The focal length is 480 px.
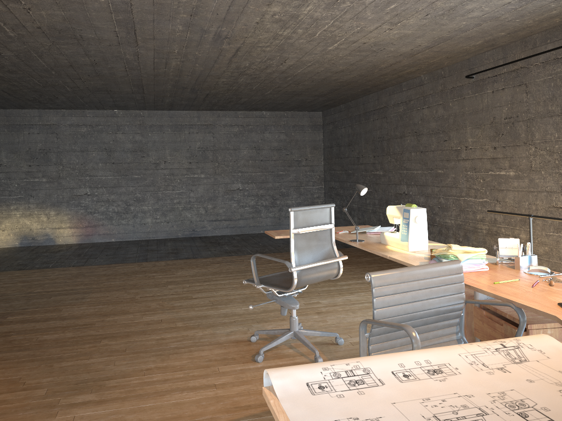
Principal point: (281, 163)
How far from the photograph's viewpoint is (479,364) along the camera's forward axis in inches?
49.9

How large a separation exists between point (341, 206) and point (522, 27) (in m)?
5.75

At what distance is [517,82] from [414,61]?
4.06ft

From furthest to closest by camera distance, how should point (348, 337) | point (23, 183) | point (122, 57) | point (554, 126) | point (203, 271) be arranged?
point (23, 183)
point (203, 271)
point (122, 57)
point (554, 126)
point (348, 337)

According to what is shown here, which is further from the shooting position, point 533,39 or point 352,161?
point 352,161

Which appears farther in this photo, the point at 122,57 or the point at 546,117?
the point at 122,57

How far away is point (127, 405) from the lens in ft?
8.62

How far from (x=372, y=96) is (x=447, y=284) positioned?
646 cm

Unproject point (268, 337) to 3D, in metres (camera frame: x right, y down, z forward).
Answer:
(-0.10, 1.31, 3.64)

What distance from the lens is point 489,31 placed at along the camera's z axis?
179 inches

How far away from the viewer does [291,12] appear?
3878 millimetres

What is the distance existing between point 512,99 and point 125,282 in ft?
15.4

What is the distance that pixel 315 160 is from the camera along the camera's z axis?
10.6 metres

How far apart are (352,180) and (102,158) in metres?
4.89

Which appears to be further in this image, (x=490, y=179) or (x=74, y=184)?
(x=74, y=184)

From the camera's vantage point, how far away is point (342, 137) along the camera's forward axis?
31.3 ft

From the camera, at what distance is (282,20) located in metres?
4.07

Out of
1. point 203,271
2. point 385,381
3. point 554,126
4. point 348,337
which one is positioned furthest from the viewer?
point 203,271

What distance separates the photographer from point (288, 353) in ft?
10.9

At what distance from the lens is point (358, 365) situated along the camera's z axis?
1.25 meters

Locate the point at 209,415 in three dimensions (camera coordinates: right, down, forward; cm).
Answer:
(-37, 130, 250)

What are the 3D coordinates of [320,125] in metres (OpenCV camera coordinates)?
(0.88, -0.83, 10.68)

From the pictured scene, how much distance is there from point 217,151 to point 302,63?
471 cm
